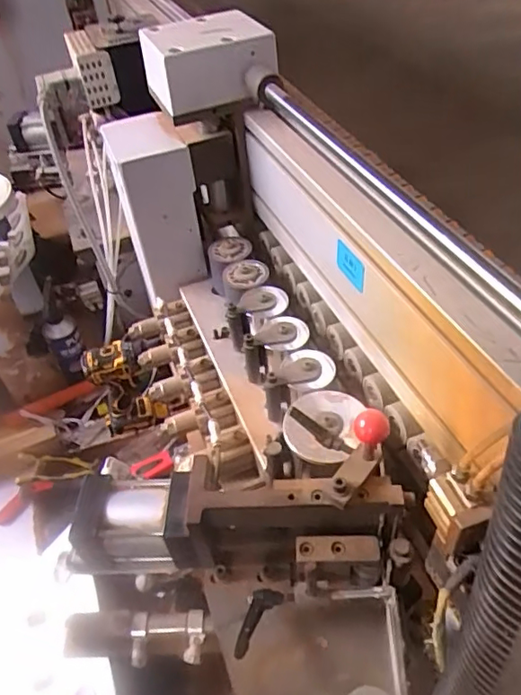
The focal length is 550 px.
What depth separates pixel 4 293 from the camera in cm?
138.9

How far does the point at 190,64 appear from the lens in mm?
705

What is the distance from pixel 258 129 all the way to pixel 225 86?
68mm

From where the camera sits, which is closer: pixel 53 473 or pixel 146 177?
pixel 146 177

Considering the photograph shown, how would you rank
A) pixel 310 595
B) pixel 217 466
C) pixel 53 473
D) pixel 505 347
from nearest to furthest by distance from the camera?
pixel 505 347, pixel 310 595, pixel 217 466, pixel 53 473

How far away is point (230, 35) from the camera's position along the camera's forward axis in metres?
0.719

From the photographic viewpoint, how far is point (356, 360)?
0.686 m

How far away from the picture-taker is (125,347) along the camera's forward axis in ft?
3.045

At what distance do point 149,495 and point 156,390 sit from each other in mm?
268

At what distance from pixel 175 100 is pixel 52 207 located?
3.004 ft

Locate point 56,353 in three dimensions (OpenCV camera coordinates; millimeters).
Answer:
(-421, 12, 1134)

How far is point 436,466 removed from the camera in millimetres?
442

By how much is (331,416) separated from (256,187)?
1.295ft

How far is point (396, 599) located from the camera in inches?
19.95

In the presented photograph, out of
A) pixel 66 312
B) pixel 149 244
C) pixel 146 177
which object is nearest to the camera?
pixel 146 177

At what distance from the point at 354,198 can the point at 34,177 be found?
3.163 ft

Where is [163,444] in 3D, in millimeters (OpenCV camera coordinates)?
(-180, 178, 1016)

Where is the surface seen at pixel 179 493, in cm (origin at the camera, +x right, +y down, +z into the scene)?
(-8.3, 15.0, 56.4)

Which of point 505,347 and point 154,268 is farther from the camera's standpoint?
point 154,268

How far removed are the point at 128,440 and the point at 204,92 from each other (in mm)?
607

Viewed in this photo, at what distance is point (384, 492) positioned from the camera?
50.8 cm

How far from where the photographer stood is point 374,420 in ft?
1.602

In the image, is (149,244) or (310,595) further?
(149,244)
